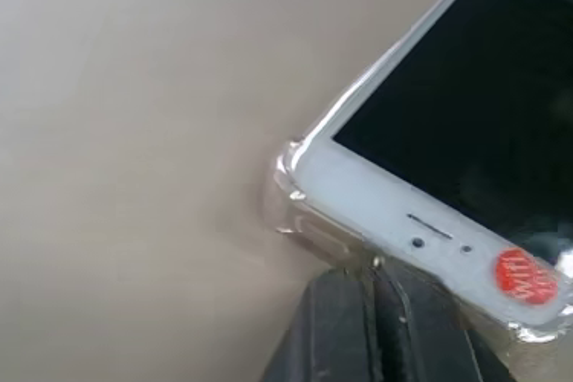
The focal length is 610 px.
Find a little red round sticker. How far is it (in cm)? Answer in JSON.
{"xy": [524, 280], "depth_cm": 10.8}
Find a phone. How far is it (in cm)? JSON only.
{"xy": [474, 158], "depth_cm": 12.3}
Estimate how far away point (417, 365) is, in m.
0.065
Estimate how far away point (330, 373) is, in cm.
6.5
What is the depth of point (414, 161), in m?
0.119
